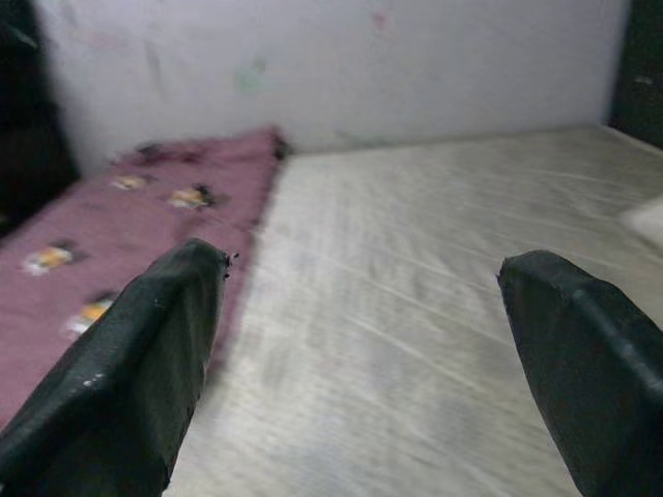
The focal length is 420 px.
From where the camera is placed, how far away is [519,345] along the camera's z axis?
9.8 centimetres

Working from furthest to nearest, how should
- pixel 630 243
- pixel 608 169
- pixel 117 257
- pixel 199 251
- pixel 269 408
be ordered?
1. pixel 608 169
2. pixel 117 257
3. pixel 630 243
4. pixel 269 408
5. pixel 199 251

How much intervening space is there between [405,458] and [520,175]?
0.86 m

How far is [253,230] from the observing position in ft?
3.15

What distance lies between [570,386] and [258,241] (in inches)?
34.45

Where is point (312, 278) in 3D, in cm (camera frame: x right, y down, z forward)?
(-4.2, 6.5, 78.1)

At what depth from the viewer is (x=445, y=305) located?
0.67 meters

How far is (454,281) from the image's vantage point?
731mm

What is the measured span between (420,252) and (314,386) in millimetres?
371

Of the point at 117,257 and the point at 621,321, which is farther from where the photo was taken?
the point at 117,257

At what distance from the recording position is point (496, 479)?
16.82 inches

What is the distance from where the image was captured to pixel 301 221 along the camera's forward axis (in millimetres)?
991

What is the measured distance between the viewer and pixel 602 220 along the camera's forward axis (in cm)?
85.6

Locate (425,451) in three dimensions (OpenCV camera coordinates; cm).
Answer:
(10.1, 23.2, 46.2)

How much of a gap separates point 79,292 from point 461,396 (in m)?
0.73

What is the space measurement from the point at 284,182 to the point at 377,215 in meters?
0.38

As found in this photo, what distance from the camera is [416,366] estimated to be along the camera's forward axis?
571 mm

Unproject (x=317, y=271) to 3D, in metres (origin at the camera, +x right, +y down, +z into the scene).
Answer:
(-0.033, 0.054, 0.797)

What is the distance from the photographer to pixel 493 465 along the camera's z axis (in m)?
0.44

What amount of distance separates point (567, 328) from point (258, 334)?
0.62 m

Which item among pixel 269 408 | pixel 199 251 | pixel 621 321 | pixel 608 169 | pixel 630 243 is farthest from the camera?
pixel 608 169

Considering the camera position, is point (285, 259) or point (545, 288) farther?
point (285, 259)
